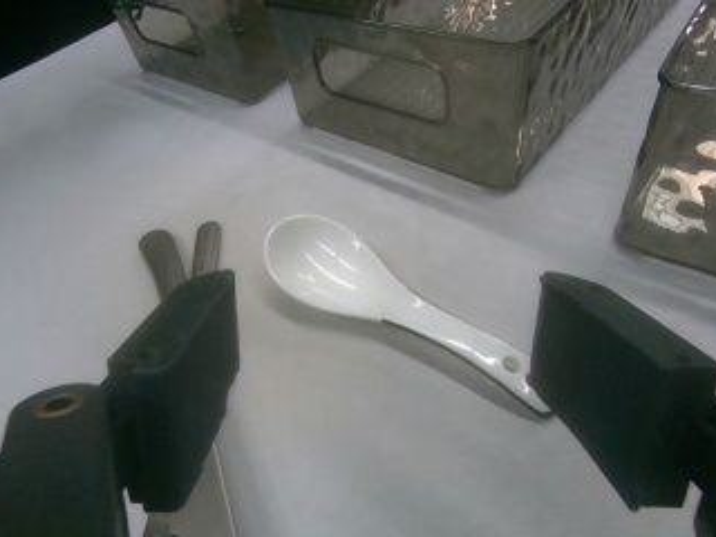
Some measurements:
please estimate depth for the white spoon seen at <361, 287>
Give it in inches. Tell me briefly.
Close to 8.6 in.

If I'm looking through this camera, how far away is the spot at <464, 128>, in inches? Tell me briefly.
Maybe 9.1 in.

quick check: the spot at <265, 383> or the spot at <661, 88> closer to cam? Answer in a sentence.
The nearer one is the spot at <661, 88>.

how far between the spot at <636, 296> and the white spoon seen at <361, 287>
Give it in inches. Tell me briefly.
Looks like 4.4 in.

So how much further back is the spot at <157, 48> than the spot at <591, 370>, then, in inches? Answer in a sentence.
The spot at <157, 48> is 11.1 in farther back.

Estimate depth: the spot at <636, 296>. Give it in inches. Tell me briefly.
Roughly 7.8 in.

How much distance separates the camera from the spot at <661, 493>, in inches? Tell me briefly.
2.9 in or so.

